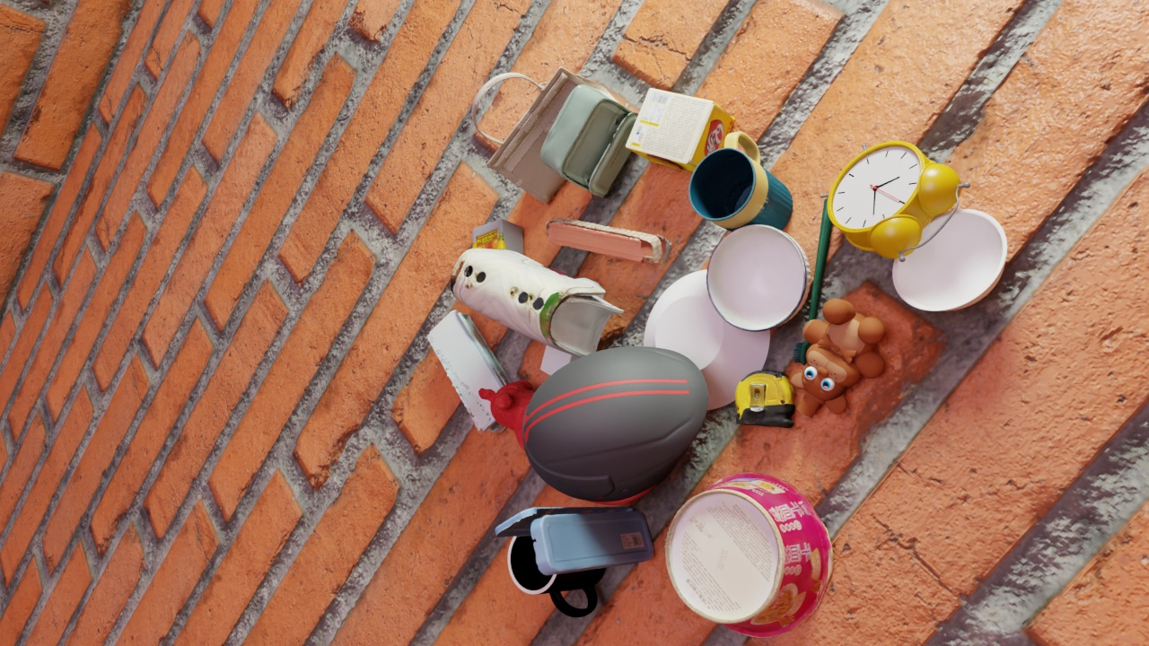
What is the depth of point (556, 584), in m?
0.975
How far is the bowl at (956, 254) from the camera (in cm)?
81.2
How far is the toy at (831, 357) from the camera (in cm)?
86.9
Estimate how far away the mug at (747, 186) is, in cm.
94.5
